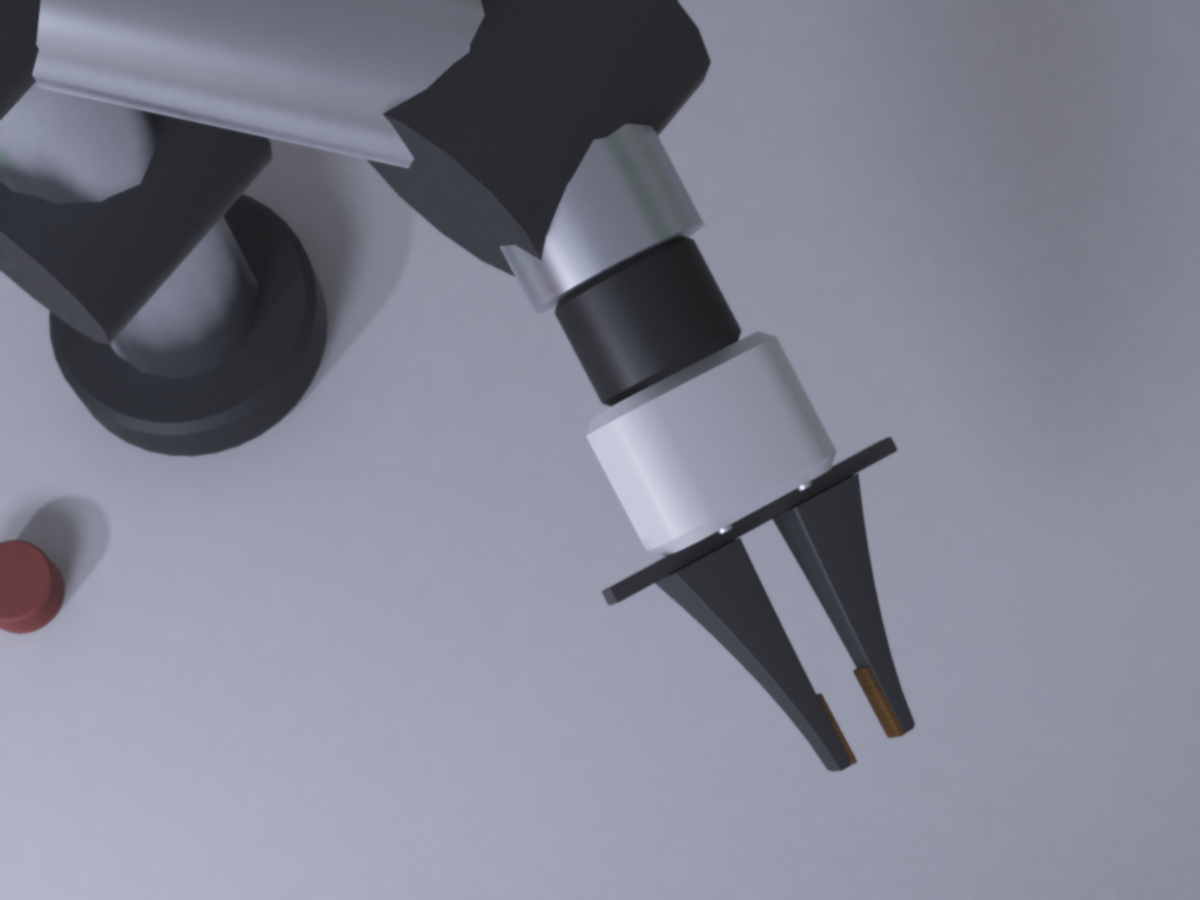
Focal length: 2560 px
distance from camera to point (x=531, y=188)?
871 mm
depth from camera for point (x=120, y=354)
1094 mm
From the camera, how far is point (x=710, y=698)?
1064 mm
